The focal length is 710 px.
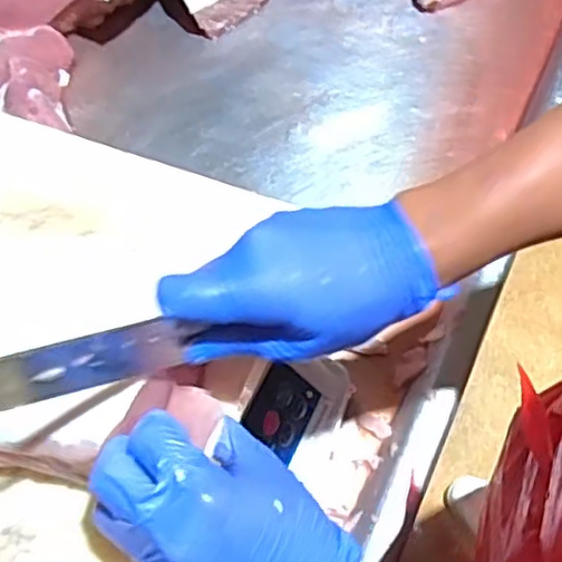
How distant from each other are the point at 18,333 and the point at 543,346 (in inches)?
49.33

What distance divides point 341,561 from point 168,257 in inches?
8.91

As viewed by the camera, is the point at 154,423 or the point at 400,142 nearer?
the point at 154,423

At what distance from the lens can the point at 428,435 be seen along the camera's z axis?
1.897ft

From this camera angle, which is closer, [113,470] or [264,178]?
[113,470]

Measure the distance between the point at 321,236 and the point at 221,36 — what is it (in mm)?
537

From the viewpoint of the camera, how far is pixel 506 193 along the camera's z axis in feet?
1.135

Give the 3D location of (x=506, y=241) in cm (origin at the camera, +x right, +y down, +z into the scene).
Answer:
(11.7, -2.0, 35.3)

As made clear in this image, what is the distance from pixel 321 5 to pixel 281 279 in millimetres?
592

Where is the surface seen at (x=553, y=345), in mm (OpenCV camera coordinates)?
(594, 140, 1479)

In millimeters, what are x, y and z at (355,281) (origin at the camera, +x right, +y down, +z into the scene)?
(38, 0, 350)

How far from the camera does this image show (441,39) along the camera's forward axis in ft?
2.593

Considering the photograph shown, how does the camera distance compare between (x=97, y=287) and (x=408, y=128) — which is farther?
(x=408, y=128)

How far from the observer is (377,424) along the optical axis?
23.56 inches

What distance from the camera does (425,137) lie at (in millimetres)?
731

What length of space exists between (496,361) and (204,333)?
4.032 ft

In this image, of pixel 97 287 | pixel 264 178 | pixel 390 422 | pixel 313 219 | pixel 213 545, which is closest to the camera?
pixel 213 545

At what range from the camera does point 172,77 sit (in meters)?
0.808

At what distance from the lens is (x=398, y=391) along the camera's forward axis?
61.0 cm

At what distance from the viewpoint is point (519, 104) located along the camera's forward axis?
74.0 centimetres

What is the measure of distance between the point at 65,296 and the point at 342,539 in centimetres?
24.2

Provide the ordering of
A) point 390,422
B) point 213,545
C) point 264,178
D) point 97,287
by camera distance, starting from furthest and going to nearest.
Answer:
1. point 264,178
2. point 390,422
3. point 97,287
4. point 213,545

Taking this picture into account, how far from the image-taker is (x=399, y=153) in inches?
28.59
